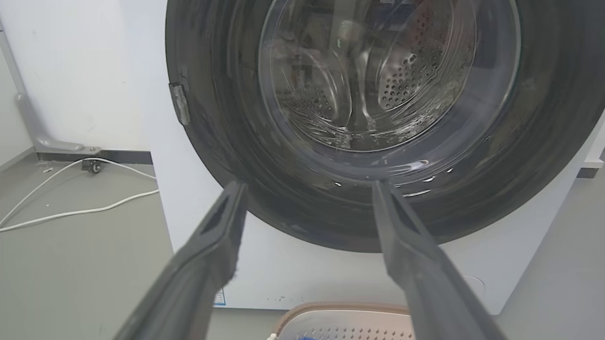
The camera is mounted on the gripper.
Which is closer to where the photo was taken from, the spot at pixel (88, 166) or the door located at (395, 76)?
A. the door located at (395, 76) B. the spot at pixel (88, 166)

A.

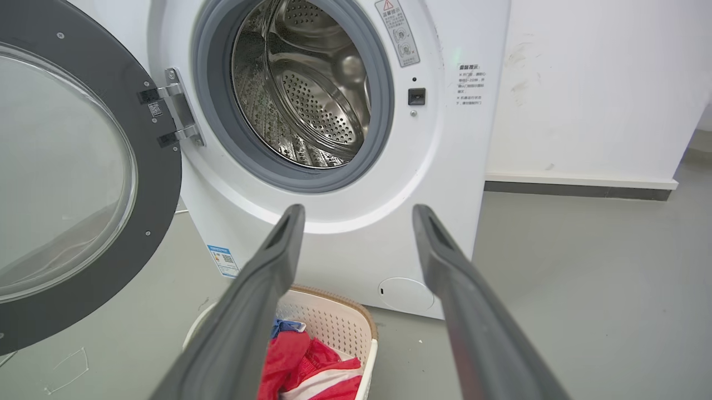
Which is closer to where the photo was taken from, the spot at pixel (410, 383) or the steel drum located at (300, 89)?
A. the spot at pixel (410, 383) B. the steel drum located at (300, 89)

A.

